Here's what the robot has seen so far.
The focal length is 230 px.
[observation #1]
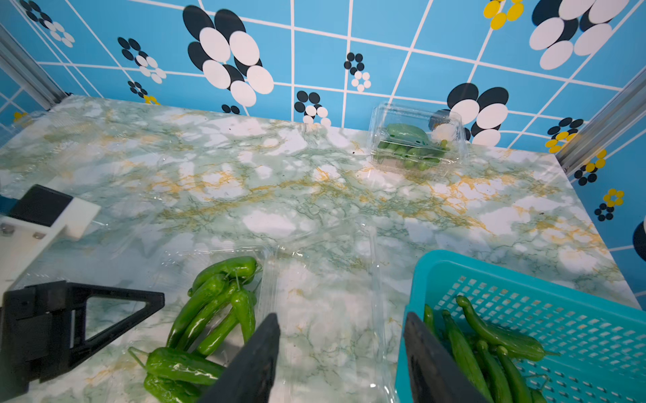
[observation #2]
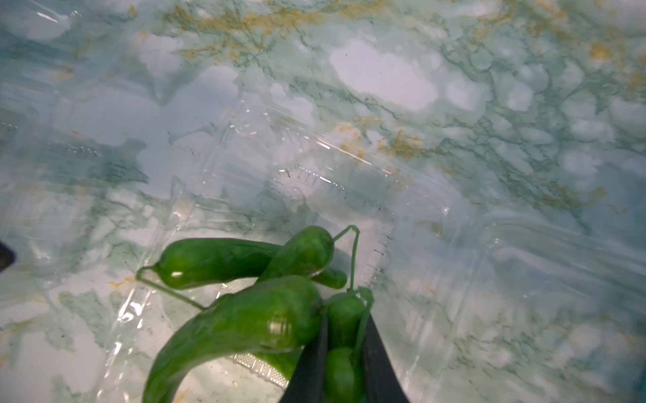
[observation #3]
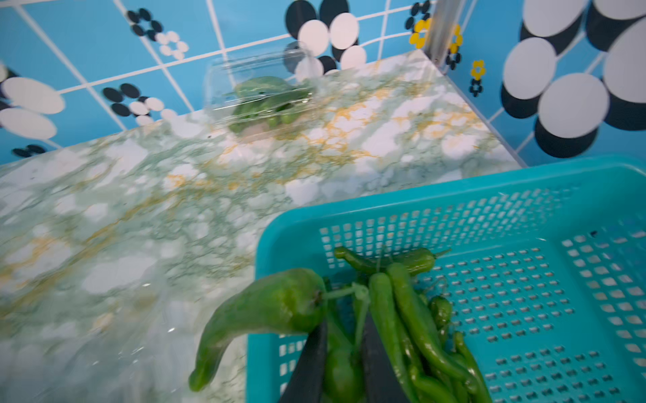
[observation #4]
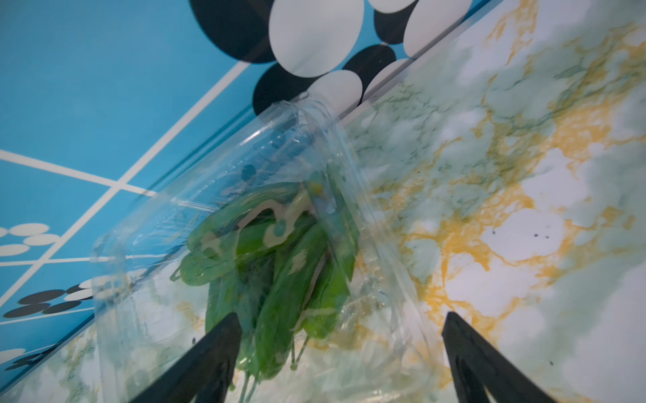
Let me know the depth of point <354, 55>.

15.5 centimeters

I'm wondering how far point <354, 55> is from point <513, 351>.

18.9 centimeters

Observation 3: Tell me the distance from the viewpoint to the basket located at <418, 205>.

19.7 centimeters

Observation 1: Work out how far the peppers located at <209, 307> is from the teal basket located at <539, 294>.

31.7 centimeters

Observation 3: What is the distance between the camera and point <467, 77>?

45.7 centimeters

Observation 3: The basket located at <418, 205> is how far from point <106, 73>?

49.1 centimeters

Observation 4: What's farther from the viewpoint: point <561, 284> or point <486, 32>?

Point <486, 32>

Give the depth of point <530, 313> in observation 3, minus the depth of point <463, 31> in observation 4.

8.8 centimeters

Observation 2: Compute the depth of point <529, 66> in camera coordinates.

17.6 centimeters

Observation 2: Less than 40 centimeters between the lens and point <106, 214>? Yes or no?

Yes

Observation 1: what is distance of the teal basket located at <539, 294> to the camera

19.6 centimeters

